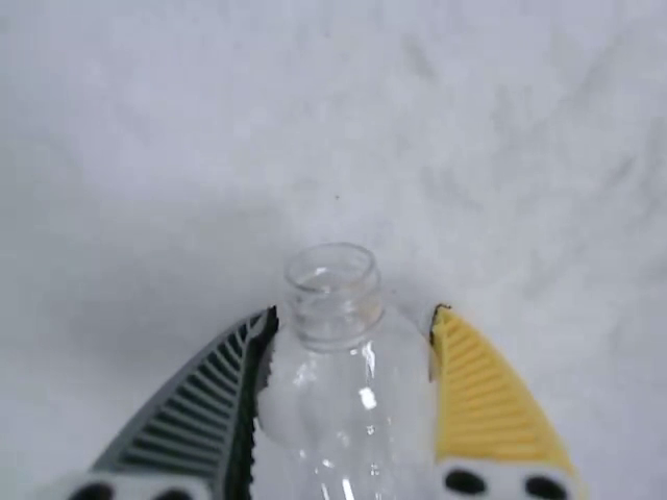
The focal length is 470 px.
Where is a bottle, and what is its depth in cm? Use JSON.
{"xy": [348, 391], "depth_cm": 12.9}
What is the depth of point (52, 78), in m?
0.117
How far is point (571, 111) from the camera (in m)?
0.114
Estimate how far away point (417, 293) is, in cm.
13.2
